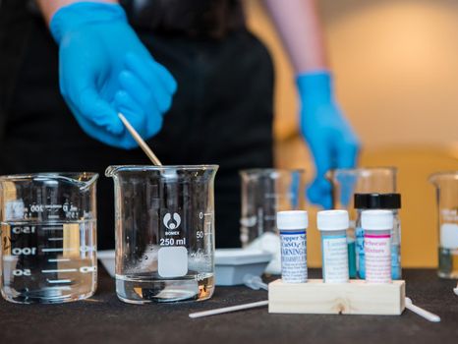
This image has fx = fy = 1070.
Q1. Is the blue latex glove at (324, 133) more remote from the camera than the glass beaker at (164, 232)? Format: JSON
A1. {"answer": true}

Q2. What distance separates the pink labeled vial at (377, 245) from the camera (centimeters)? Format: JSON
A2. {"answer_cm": 72.9}

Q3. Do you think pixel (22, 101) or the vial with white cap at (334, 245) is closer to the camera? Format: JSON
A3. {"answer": "vial with white cap at (334, 245)"}

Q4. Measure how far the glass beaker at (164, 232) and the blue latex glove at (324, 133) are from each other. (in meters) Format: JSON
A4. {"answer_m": 0.420}

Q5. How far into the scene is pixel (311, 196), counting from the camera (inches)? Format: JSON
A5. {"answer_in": 45.0}

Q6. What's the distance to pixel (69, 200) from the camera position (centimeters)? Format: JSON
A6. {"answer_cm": 79.4}

